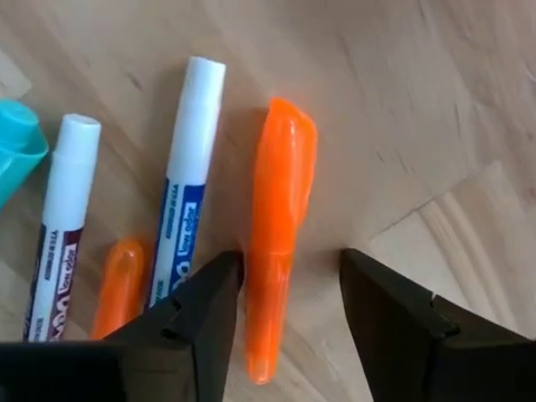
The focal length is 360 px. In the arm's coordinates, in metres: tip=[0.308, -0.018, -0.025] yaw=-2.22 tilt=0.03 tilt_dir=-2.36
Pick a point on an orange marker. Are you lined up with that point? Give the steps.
Orange marker: at (275, 223)
Spot straight below the gripper: (292, 264)
Gap right in the image ≈ -0.006 m
Gap up in the image ≈ 0.018 m
Image right, in the arm's axes = (cos(yaw), sin(yaw)) = (cos(-2.22), sin(-2.22)) = (-0.605, -0.797)
Image up, in the arm's axes = (-sin(yaw), cos(yaw)) = (0.797, -0.605)
Move = gap right × image right + gap up × image up = -0.006 × (-0.605, -0.797) + 0.018 × (0.797, -0.605) = (0.018, -0.006) m
Goal = tip + move = (0.308, -0.018) + (0.018, -0.006) = (0.326, -0.024) m
Length of the move = √(0.018² + (-0.006)²) = 0.019 m
Lined up (within 0.02 m)? 0.019 < 0.02, so yes
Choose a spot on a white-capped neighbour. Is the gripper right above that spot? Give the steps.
White-capped neighbour: at (187, 168)
Spot straight below the gripper: (292, 264)
Gap right in the image ≈ -0.028 m
Gap up in the image ≈ 0.033 m
Image right, in the arm's axes = (cos(yaw), sin(yaw)) = (cos(-2.22), sin(-2.22)) = (-0.605, -0.797)
Image up, in the arm's axes = (-sin(yaw), cos(yaw)) = (0.797, -0.605)
Move = gap right × image right + gap up × image up = -0.028 × (-0.605, -0.797) + 0.033 × (0.797, -0.605) = (0.043, 0.002) m
Goal = tip + move = (0.308, -0.018) + (0.043, 0.002) = (0.351, -0.016) m
Length of the move = √(0.043² + 0.002²) = 0.043 m
Lined up (within 0.02 m)? 0.043 ≥ 0.02, so no
